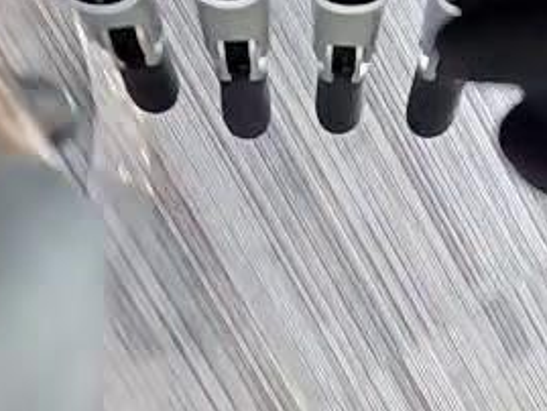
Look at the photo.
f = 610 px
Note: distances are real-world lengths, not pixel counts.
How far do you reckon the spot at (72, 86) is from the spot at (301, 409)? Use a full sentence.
The spot at (72, 86) and the spot at (301, 409) sit about 352 mm from each other.
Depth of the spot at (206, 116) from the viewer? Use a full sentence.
The camera sees the spot at (206, 116) at a depth of 547 mm.
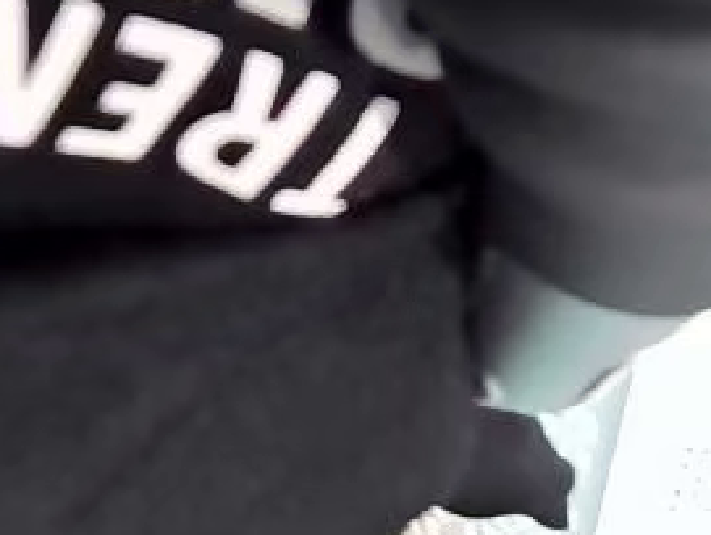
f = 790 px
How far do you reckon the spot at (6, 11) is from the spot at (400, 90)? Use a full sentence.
The spot at (6, 11) and the spot at (400, 90) sit about 38 mm from each other.
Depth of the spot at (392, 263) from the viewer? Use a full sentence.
The camera sees the spot at (392, 263) at a depth of 91 mm.
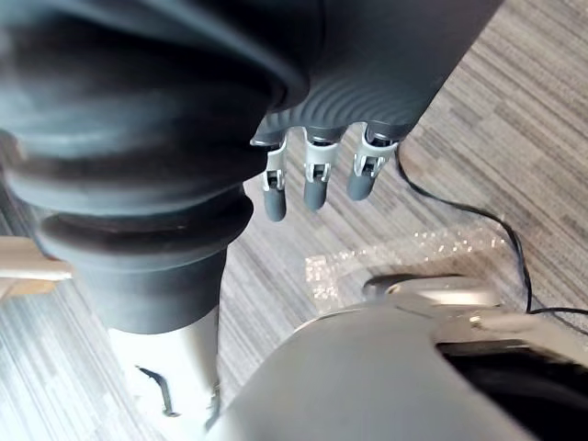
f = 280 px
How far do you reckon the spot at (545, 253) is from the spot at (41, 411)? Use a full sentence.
The spot at (545, 253) and the spot at (41, 411) sit about 1512 mm from each other.
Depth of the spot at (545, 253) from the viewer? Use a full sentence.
The camera sees the spot at (545, 253) at a depth of 496 mm.
